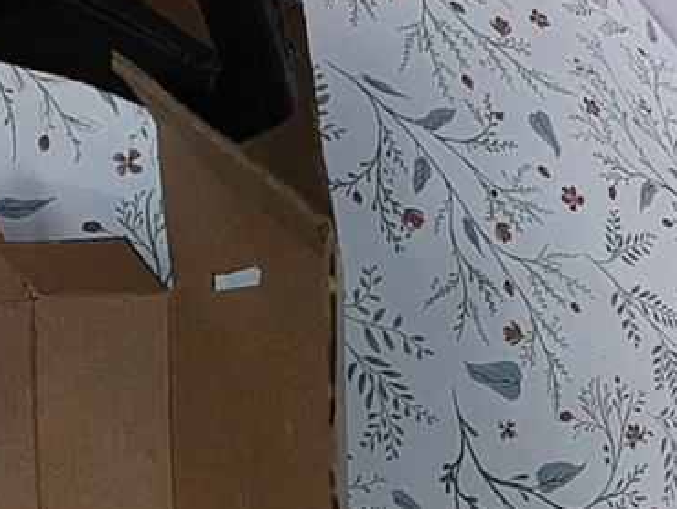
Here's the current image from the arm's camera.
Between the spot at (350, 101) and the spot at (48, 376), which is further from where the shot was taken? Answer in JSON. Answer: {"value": "spot at (350, 101)"}
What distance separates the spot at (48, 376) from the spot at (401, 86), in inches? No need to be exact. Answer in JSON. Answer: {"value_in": 9}
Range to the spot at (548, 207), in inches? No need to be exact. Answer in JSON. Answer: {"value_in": 14}
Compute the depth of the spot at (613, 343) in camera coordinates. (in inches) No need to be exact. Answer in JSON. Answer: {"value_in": 13}
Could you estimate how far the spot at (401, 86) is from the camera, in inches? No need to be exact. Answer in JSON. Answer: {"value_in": 13}
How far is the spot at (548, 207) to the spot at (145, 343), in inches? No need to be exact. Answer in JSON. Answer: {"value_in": 9}
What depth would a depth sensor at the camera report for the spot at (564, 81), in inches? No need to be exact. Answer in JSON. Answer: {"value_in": 15}
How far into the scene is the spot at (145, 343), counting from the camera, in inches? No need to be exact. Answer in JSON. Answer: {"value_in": 9}
